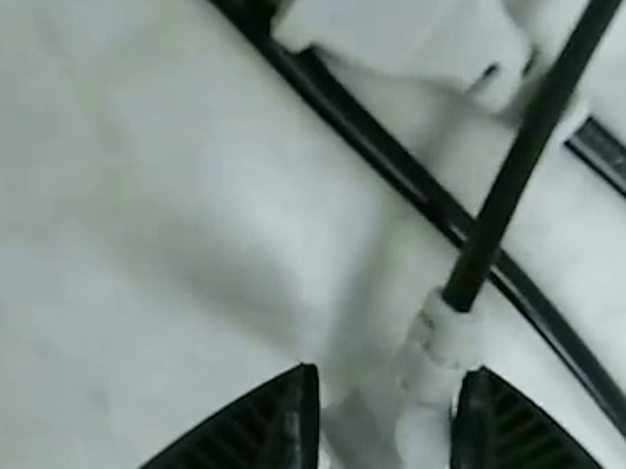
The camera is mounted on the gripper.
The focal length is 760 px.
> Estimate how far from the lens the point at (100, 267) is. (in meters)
about 0.122 m
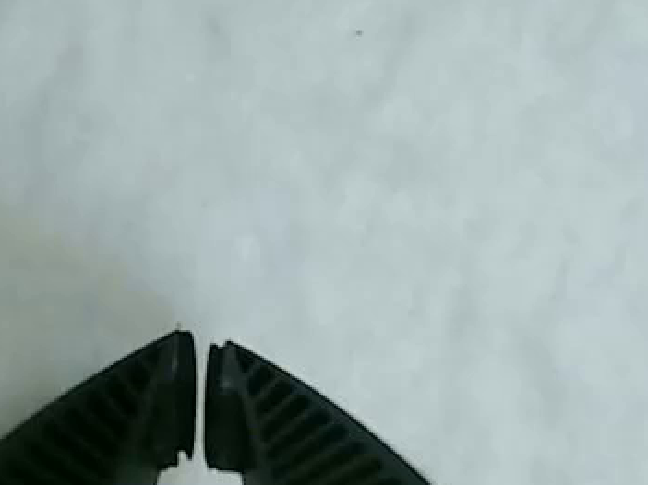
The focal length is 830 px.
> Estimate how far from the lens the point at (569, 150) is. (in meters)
about 0.149 m
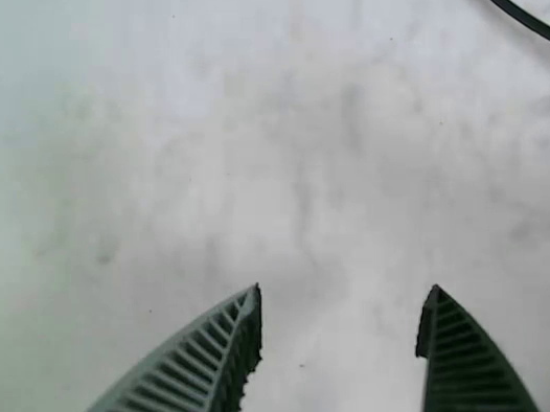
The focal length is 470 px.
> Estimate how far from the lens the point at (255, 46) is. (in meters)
about 0.189 m
